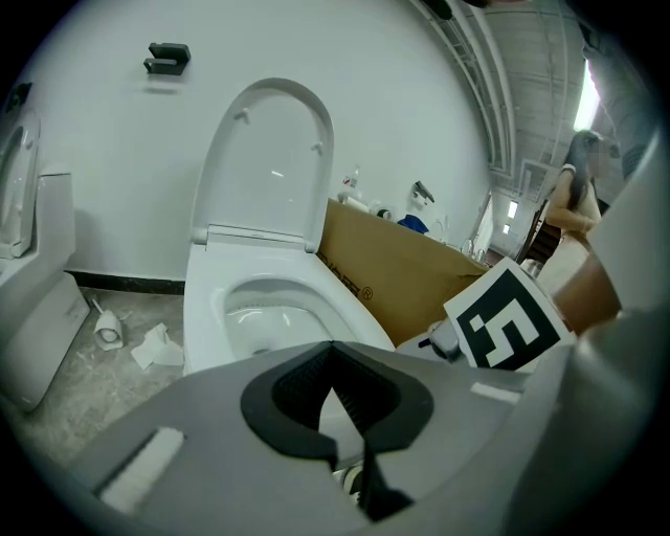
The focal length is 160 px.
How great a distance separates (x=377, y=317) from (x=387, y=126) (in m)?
1.028

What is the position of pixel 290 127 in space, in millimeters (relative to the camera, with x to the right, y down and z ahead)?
(-132, -427, 374)

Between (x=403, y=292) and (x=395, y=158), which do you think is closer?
(x=403, y=292)

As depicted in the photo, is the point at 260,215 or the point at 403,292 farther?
the point at 260,215

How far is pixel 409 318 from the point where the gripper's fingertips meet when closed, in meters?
0.267

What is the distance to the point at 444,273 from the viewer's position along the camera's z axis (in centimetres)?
26.9

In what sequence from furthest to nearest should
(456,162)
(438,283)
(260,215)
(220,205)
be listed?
(456,162), (260,215), (220,205), (438,283)

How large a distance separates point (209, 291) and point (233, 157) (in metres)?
0.343

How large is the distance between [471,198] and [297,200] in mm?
2469

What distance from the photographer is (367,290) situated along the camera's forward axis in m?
0.410

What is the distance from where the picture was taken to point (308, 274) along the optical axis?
424 mm

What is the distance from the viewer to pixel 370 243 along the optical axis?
417 millimetres

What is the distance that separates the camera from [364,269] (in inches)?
16.71

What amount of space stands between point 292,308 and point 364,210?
422 millimetres

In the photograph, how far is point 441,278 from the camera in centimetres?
27.4

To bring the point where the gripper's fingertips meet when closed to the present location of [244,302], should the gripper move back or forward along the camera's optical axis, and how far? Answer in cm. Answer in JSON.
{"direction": "forward", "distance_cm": 24.2}

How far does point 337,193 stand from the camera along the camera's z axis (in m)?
0.782

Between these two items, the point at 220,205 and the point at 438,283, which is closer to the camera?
the point at 438,283

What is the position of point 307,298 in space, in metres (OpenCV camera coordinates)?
(-0.072, 0.082, 0.415)

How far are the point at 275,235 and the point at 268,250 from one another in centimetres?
6.0

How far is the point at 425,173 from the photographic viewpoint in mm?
1032

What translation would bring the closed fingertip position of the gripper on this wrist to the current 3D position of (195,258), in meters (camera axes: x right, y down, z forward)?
(-0.311, -0.076, 0.169)

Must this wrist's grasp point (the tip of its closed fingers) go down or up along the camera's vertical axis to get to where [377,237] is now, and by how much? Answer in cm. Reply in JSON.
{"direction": "up", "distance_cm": 13.5}

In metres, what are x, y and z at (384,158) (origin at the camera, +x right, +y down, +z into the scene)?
(0.301, -0.657, 0.811)

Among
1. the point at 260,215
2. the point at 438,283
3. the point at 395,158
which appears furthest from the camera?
the point at 395,158

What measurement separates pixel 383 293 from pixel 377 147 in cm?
85.0

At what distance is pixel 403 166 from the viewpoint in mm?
905
